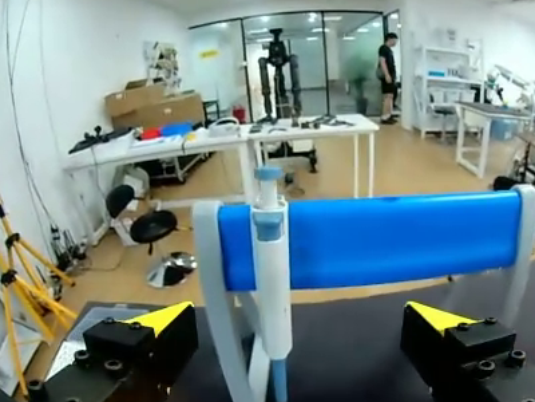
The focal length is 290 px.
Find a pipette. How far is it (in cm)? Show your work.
Location: (272, 296)
Edges: (255, 285), (289, 284)
Span in pixels = sqrt((289 - 255)**2 + (285 - 284)**2) = 34 px
Physical span ~ 2.3 cm
Distance = focal length * physical span / span in pixels = 290 * 2.3 / 34 = 19.6 cm
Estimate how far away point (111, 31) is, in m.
2.379
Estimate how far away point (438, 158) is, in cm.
321.2
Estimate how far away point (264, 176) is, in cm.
18.0
